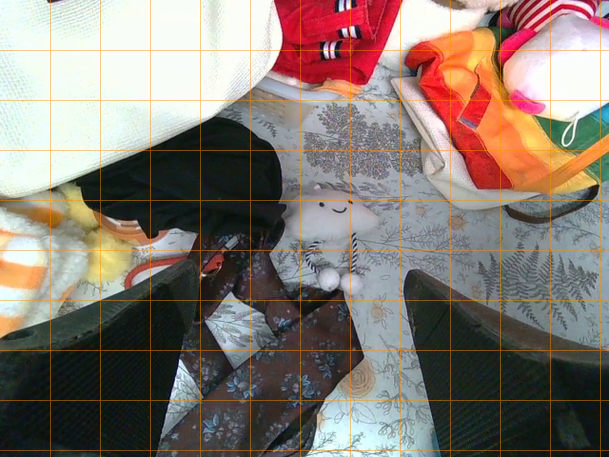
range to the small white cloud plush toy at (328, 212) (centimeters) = 35.2
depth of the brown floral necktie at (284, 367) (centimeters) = 30.4
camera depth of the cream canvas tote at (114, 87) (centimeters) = 27.5
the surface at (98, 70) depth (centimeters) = 27.1
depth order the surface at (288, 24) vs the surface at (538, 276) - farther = surface at (538, 276)
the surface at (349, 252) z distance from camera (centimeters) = 38.5
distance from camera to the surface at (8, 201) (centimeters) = 28.7
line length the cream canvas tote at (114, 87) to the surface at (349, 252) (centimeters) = 25.5
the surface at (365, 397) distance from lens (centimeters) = 34.1
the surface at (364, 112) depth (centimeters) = 45.1
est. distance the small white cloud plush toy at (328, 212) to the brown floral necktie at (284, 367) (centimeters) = 14.4
